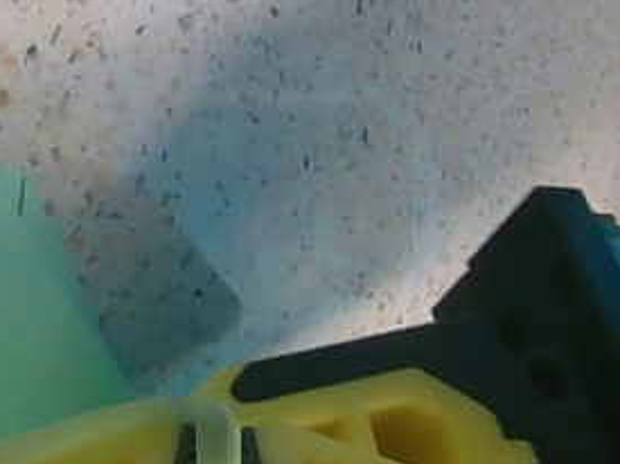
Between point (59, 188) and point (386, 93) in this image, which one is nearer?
point (59, 188)

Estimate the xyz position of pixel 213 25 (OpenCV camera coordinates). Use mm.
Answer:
(-18, -38, 159)

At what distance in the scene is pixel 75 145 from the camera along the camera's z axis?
13.5 cm

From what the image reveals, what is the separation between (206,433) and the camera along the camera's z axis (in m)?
0.092

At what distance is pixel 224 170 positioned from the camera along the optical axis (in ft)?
0.553

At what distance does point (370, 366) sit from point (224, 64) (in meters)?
0.067

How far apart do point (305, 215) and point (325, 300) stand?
0.024m

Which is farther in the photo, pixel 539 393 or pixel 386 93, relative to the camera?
pixel 386 93

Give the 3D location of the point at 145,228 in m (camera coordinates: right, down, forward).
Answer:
(-0.029, -0.001, 0.152)

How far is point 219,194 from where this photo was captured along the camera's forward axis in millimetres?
168

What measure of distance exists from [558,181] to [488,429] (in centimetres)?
24.5

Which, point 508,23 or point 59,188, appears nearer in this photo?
point 59,188

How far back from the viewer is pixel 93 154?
138mm

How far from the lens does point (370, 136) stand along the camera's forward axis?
216 mm

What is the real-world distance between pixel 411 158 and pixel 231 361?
0.278ft

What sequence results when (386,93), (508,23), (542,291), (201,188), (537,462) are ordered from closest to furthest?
(537,462) < (542,291) < (201,188) < (386,93) < (508,23)

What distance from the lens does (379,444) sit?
0.408 feet

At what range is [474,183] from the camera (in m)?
0.278

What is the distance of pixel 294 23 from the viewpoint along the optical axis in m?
0.181

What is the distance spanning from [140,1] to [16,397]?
2.62 inches

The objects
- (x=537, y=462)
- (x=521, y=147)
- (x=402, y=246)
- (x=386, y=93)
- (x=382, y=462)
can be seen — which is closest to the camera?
(x=382, y=462)

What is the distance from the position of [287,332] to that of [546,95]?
17.2 centimetres

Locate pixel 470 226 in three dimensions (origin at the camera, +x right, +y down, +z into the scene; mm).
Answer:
(49, -2, 279)
